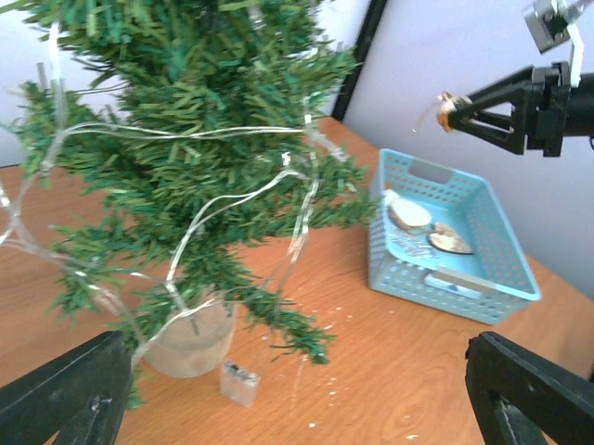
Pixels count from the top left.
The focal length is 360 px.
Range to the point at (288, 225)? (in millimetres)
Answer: Around 279 mm.
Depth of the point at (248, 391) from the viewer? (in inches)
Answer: Roughly 12.2 in.
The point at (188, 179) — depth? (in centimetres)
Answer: Roughly 21.6 cm.
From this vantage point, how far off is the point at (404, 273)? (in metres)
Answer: 0.465 m, roughly.
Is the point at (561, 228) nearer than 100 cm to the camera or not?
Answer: Yes.
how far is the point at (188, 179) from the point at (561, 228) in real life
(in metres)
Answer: Approximately 0.741 m.
